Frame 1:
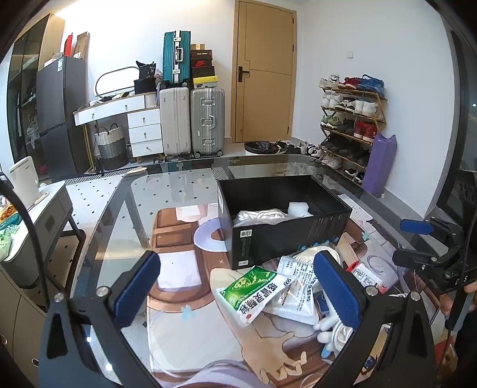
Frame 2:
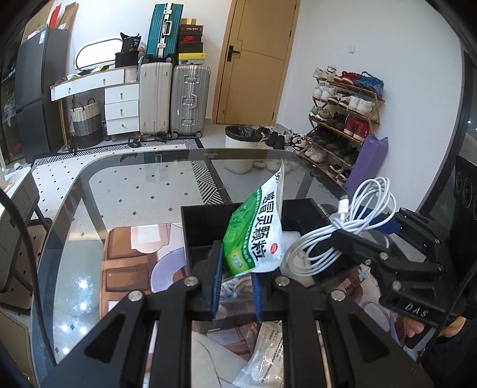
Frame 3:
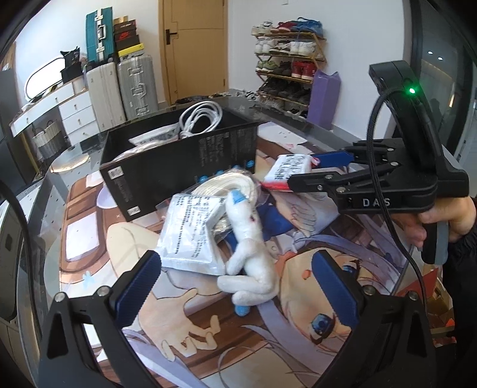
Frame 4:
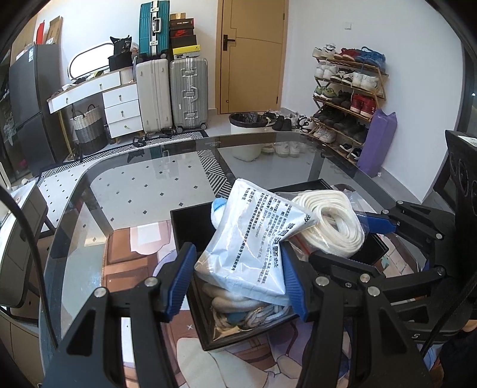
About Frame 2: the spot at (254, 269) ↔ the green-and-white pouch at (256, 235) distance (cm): 1.7
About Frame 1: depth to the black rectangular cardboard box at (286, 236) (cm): 21.7
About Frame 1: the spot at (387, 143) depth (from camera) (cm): 100.2
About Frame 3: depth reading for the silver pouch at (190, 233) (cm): 15.8
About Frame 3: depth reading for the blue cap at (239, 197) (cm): 14.9
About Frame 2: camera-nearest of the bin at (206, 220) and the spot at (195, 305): spot at (195, 305)
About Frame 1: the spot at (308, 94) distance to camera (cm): 205.3
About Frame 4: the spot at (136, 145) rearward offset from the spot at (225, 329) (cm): 135.7
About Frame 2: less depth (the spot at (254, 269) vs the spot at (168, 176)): spot at (254, 269)
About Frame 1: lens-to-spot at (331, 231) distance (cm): 23.8
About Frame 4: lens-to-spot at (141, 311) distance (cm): 5.4
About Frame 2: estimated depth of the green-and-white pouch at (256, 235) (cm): 8.8
